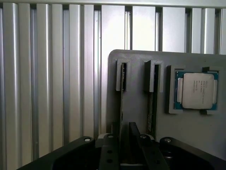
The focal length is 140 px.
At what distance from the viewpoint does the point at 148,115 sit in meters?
0.171

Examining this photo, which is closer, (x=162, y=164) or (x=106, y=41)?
(x=162, y=164)

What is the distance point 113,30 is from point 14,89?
148 mm

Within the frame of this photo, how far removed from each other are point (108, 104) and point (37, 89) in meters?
0.095

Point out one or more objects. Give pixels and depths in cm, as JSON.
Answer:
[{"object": "grey holder", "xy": [137, 106], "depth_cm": 17.4}, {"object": "processor chip", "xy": [196, 90], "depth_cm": 16.2}, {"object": "ram", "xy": [122, 83], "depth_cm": 14.8}]

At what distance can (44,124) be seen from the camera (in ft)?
0.584

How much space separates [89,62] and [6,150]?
156 millimetres

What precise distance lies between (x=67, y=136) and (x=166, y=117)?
131 millimetres

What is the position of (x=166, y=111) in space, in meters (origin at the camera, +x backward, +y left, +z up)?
(-0.175, -0.069, -0.032)

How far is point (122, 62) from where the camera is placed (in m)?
0.150

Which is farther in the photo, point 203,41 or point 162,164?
point 203,41

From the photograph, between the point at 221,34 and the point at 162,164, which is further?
the point at 221,34

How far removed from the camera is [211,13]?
0.602ft

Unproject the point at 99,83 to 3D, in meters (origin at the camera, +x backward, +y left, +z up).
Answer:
(-0.181, 0.017, 0.004)

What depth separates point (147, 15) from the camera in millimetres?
180

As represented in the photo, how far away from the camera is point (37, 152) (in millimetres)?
180

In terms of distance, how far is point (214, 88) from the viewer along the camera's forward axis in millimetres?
164

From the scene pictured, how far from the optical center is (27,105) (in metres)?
0.177
